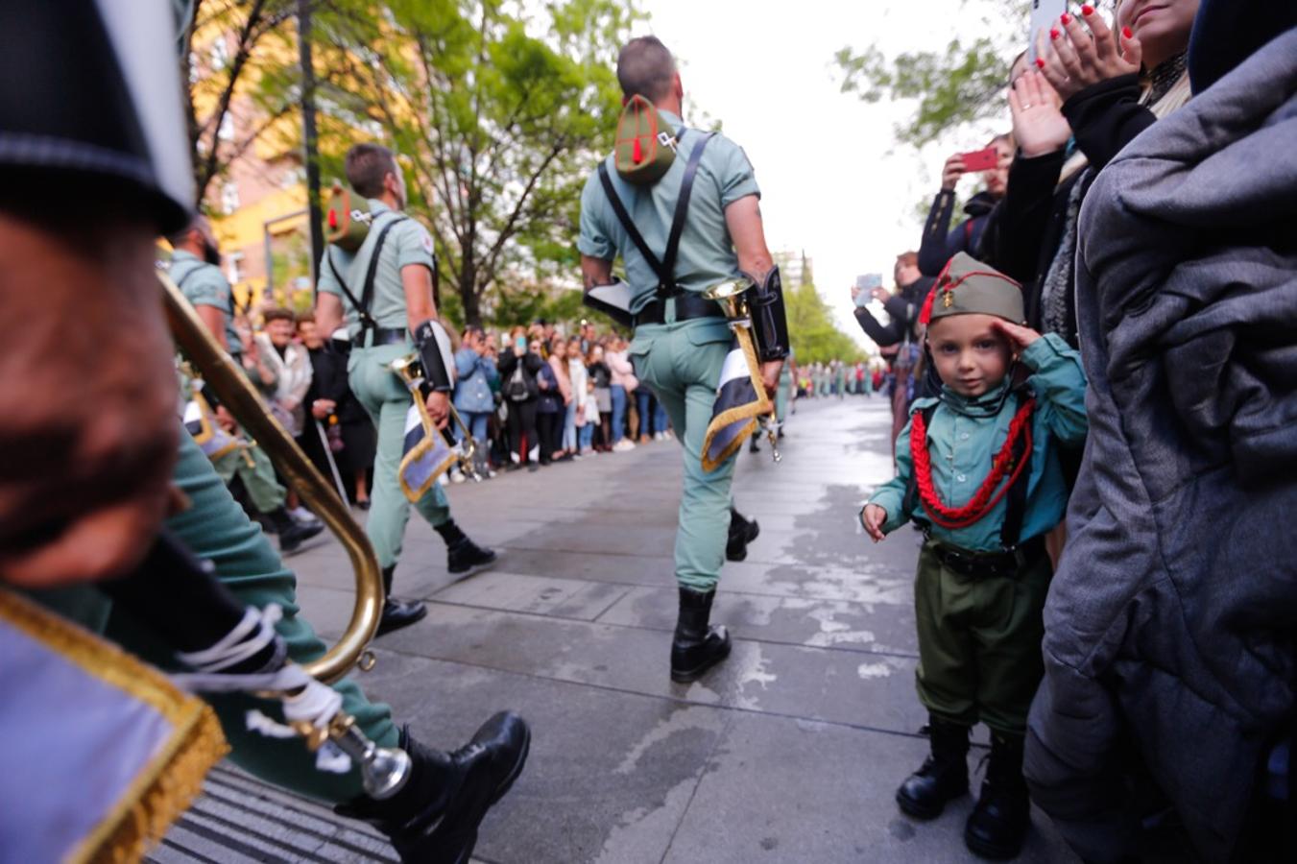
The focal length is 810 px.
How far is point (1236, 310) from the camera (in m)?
0.858
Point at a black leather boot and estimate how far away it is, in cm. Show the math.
Location: (447, 791)
Endpoints: (388, 838), (528, 730)
Size in pixels = √((528 − 388)² + (838 − 730)²) = 177 px
Real size ≈ 24.6 cm
Distance from the camera = focal length × real size ÷ size in pixels = 810 × 24.6 ÷ 177 = 112.6 cm
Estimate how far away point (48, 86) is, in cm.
50.0
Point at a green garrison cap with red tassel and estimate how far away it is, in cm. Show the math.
Location: (972, 292)
Endpoints: (931, 291), (1020, 295)
Size in pixels = √((1020 − 931)² + (295 − 291)²) = 89 px
Real size ≈ 15.1 cm
Distance from the camera = focal length × real size ÷ size in pixels = 810 × 15.1 ÷ 89 = 137.4 cm
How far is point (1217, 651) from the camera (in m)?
0.906
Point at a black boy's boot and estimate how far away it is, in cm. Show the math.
Location: (1000, 804)
Endpoints: (993, 857), (1011, 735)
Size in pixels = √((1011 − 993)² + (857 − 735)²) = 123 px
Real size ≈ 19.0 cm
Distance from the camera = focal length × real size ÷ size in pixels = 810 × 19.0 ÷ 123 = 125.1 cm
